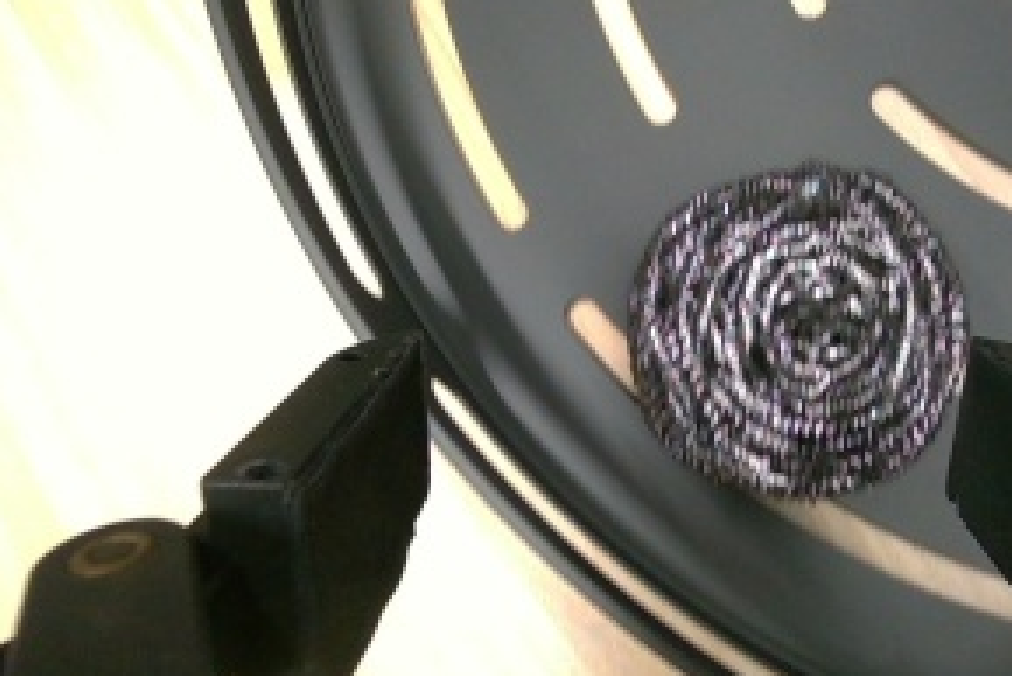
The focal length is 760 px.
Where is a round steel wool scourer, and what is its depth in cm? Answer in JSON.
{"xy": [800, 306], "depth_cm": 12.4}
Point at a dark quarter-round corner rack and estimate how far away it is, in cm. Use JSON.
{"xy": [572, 61], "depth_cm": 17.2}
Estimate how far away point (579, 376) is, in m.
0.17
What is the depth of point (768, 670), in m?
0.16
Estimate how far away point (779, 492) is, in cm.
12.9
